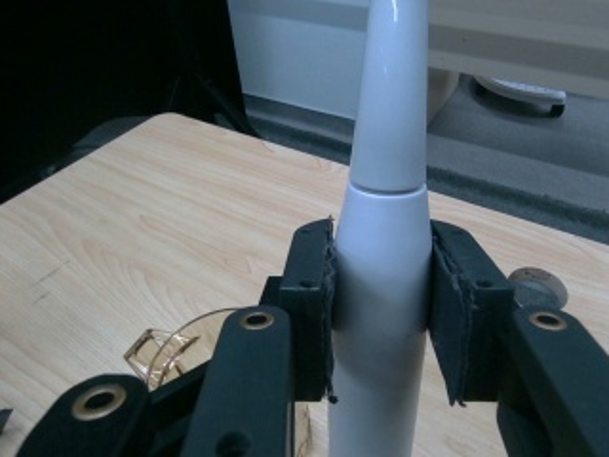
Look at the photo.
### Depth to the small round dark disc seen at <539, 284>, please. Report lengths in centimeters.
34.8

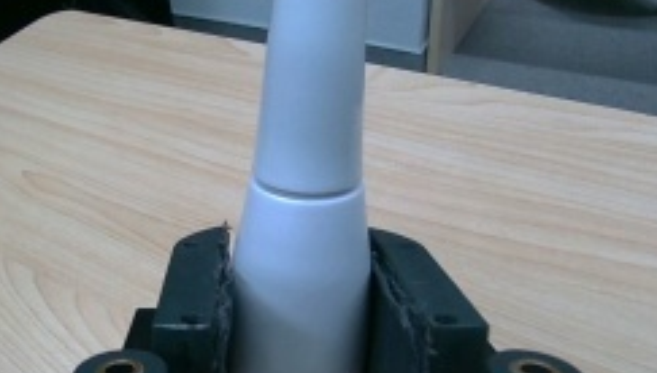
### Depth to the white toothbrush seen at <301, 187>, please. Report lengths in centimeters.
8.4

